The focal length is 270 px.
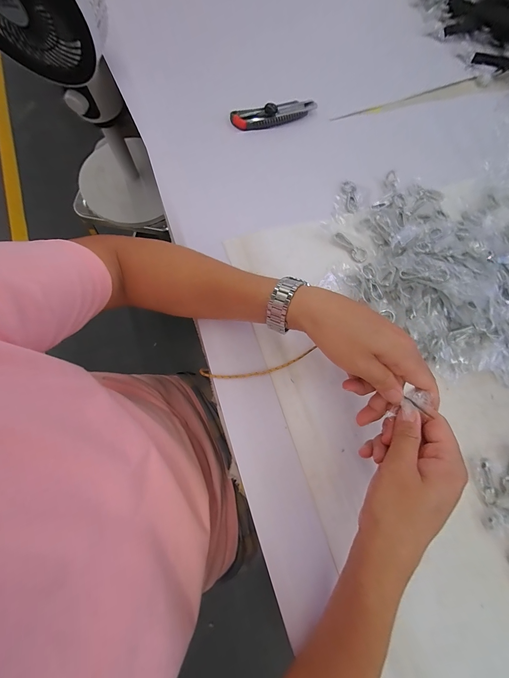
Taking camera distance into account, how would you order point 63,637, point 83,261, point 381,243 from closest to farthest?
point 63,637, point 83,261, point 381,243

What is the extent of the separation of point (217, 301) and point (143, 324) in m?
0.90

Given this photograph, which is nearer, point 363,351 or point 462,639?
point 363,351

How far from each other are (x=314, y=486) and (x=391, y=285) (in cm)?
28.0

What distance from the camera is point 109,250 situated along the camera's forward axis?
317mm

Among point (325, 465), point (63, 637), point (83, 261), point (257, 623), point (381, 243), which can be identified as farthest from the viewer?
point (257, 623)

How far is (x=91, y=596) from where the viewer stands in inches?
7.59

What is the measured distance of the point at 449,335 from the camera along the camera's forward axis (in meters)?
0.35

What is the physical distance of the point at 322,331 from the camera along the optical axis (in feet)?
0.84

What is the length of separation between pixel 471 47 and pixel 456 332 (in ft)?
2.02

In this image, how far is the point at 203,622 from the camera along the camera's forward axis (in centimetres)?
96.4

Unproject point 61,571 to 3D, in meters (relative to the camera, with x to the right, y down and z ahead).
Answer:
(-0.128, 0.155, 0.182)

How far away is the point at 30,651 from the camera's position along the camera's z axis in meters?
0.15

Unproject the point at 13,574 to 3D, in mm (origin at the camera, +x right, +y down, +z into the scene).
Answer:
(-137, 134, 156)

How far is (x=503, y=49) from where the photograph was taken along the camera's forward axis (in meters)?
0.54

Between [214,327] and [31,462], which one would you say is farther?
[214,327]

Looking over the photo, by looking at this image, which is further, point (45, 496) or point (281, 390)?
point (281, 390)

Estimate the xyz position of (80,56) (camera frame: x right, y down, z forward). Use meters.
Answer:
(-0.276, -0.447, 0.433)

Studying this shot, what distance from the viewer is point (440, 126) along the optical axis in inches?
20.14

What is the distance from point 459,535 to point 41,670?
399 millimetres

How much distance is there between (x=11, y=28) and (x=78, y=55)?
9.2cm

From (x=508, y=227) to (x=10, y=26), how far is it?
81.3 cm

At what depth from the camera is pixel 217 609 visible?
3.239 ft
